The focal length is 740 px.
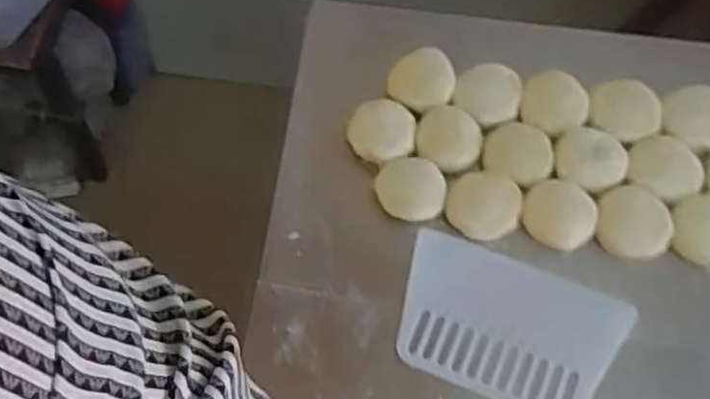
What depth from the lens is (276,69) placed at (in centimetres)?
167.6

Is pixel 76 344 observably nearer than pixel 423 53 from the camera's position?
Yes

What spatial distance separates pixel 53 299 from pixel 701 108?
0.585m

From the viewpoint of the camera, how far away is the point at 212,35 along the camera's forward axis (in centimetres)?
163.7

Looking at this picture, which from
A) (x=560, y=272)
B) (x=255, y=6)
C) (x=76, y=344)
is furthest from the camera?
(x=255, y=6)

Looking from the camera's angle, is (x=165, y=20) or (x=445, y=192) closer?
(x=445, y=192)

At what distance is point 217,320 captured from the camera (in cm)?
33.0

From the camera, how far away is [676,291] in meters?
0.600

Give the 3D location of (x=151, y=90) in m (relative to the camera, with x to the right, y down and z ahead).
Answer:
(-0.462, -0.246, 1.652)

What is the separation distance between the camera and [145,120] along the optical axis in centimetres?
162.8

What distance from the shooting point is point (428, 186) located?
2.013 feet

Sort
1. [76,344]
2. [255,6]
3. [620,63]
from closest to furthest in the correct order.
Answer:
[76,344], [620,63], [255,6]

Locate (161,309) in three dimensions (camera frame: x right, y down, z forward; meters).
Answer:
(-0.080, 0.045, 0.295)

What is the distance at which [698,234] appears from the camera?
0.613 m

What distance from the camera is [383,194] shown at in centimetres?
62.2

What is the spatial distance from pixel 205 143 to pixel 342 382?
46.93 inches

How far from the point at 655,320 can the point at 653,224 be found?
7.4 cm

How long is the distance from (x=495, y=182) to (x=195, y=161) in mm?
1162

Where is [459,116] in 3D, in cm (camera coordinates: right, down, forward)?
(8.4, -6.7, 64.3)

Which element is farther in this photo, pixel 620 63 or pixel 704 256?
pixel 620 63

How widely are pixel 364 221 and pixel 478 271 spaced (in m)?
0.100

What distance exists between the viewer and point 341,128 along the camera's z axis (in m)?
0.644

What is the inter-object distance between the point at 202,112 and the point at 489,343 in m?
1.217
